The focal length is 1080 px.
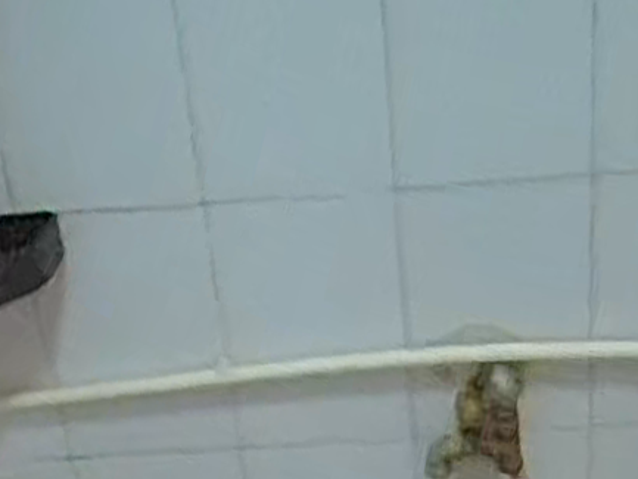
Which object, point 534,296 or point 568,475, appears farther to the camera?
point 534,296

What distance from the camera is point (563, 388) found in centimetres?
114.0

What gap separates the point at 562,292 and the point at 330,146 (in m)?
0.380

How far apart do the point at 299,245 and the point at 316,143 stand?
13.1 cm

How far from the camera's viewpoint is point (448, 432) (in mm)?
1158

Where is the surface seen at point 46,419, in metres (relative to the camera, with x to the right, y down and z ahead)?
(-0.300, 0.198, 1.180)

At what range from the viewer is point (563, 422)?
115.1cm

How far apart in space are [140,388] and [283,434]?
0.167 meters

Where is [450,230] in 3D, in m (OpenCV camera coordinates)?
(0.145, -0.010, 1.194)

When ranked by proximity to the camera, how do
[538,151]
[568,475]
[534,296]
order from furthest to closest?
[534,296], [568,475], [538,151]

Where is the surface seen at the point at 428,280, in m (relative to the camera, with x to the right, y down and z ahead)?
(0.129, 0.049, 1.271)

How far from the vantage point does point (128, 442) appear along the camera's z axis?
1.197m

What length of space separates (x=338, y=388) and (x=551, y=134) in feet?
1.144

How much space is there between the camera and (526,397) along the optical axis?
3.760 ft

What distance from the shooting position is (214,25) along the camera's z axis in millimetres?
1104

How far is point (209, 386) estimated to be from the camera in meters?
1.155

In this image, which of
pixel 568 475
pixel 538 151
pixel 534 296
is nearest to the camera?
pixel 538 151

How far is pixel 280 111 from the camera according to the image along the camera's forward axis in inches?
44.28

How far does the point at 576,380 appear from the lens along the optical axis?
1.135 metres

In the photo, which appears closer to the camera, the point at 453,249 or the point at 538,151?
the point at 538,151

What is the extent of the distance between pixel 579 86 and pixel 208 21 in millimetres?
375

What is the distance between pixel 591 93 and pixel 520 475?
427 mm

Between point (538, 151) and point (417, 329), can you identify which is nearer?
point (538, 151)
